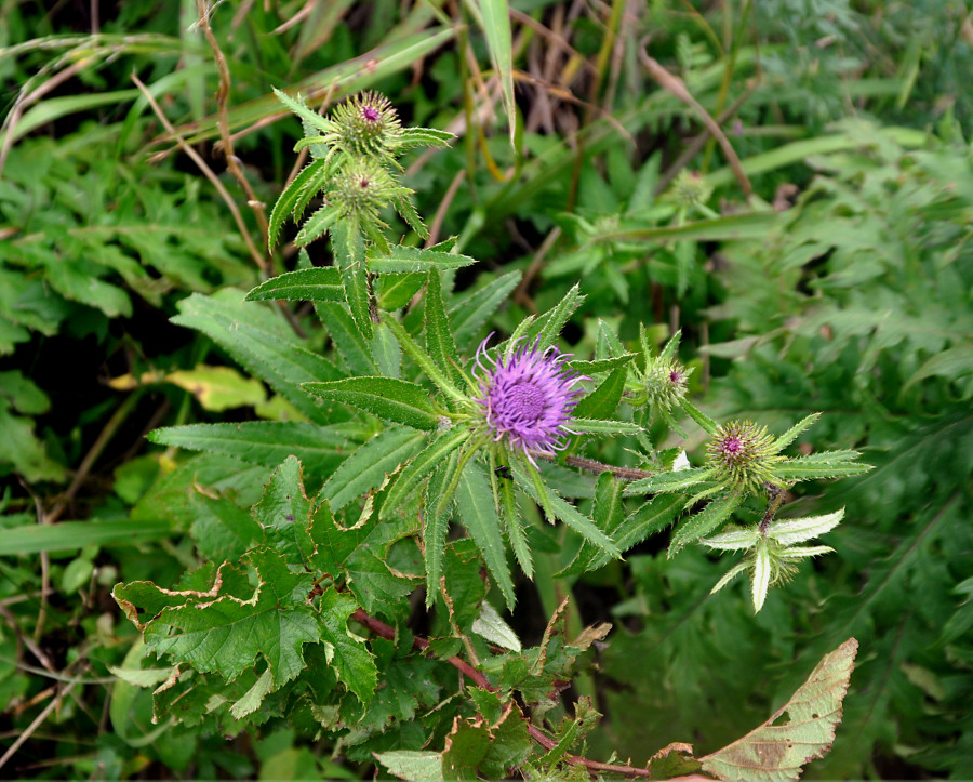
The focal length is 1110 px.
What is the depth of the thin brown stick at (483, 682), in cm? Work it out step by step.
Endpoints: (355, 611), (626, 777)
Real span ≈ 9.0 cm
Span in pixels = √((626 − 355)² + (777 − 611)²) = 318 px
Depth = focal length × real span ÷ span in pixels = 1110 × 9.0 ÷ 318 = 31.4 cm
